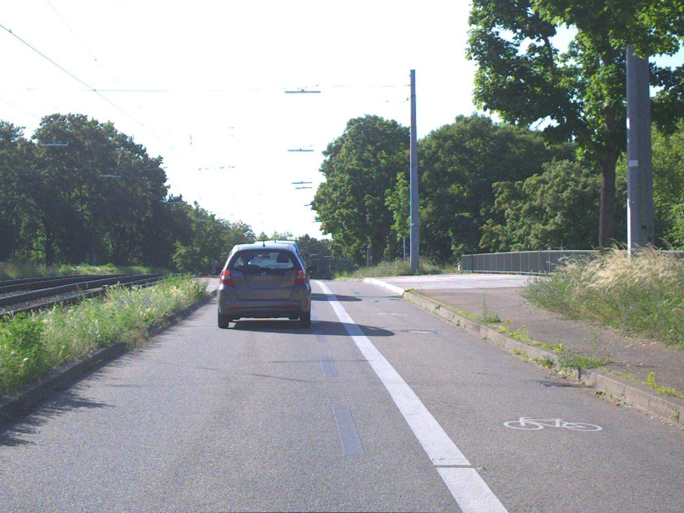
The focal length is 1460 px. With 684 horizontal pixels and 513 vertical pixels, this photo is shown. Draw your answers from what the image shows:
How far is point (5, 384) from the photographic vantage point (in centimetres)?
1216

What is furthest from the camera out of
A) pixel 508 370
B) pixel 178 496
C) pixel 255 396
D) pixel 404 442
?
pixel 508 370

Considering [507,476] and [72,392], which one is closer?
[507,476]

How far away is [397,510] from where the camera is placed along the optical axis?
831 centimetres

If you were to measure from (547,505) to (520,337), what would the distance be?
1402 cm

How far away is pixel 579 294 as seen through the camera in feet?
94.8

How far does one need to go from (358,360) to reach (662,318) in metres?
5.00

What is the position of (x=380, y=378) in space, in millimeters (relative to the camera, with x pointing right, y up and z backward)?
(427, -1349, -16278)

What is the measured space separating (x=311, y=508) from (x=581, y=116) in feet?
71.8

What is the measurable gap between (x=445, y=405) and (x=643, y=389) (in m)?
2.02

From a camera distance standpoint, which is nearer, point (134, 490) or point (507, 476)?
point (134, 490)

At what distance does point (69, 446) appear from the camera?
35.8ft

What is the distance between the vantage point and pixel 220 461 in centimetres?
1026

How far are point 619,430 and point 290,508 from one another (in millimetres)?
4477

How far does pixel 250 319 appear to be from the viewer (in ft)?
84.6

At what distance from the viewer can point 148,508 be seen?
8.36m

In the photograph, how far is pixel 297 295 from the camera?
82.3ft

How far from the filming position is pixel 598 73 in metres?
31.9

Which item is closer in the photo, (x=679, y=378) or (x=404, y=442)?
(x=404, y=442)

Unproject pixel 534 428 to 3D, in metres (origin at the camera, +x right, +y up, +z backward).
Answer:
(1.59, -1.41, -12.15)

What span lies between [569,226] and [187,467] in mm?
60124

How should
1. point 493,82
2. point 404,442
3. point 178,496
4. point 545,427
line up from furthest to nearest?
point 493,82 → point 545,427 → point 404,442 → point 178,496

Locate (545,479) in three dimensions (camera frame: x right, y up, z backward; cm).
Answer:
(132, -143, -954)
